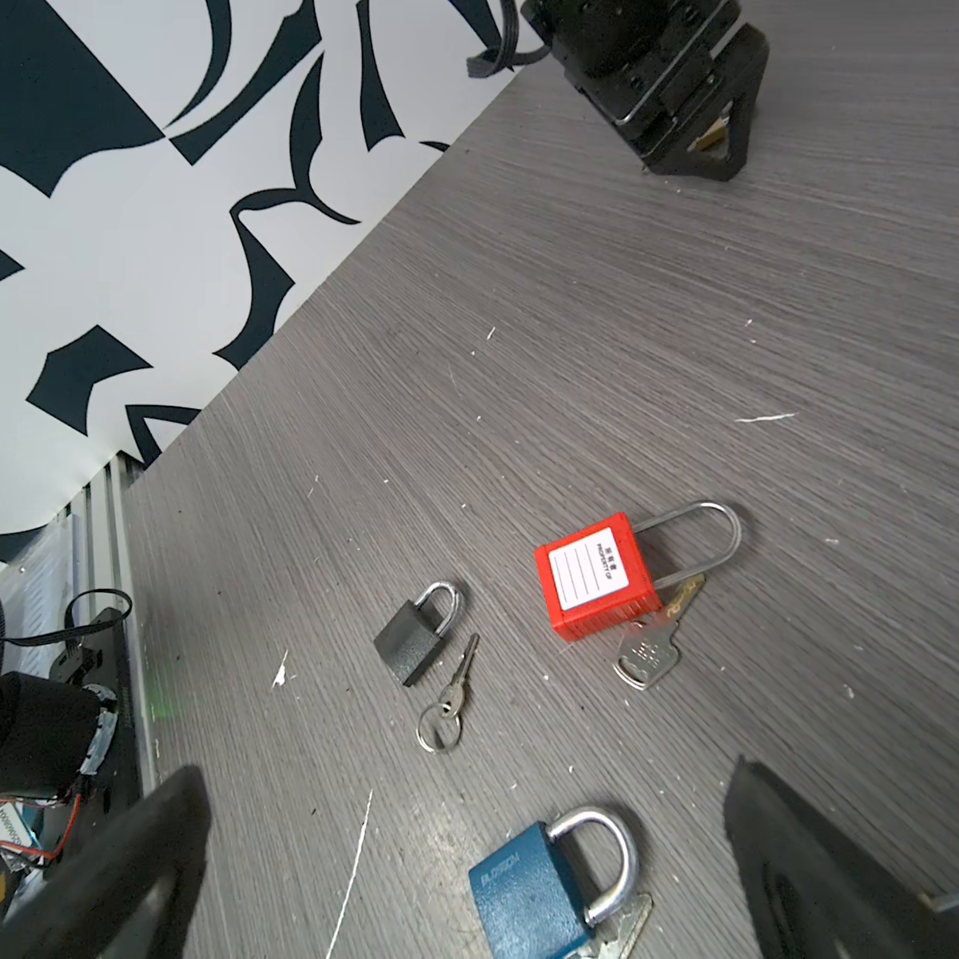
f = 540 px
Would a person facing the camera need to reach to their right to get the small key @ (647, 654)?
no
In standard image coordinates, where y grows downward, which of the small key @ (647, 654) or the padlock @ (535, 921) has the smaller y value?
the small key
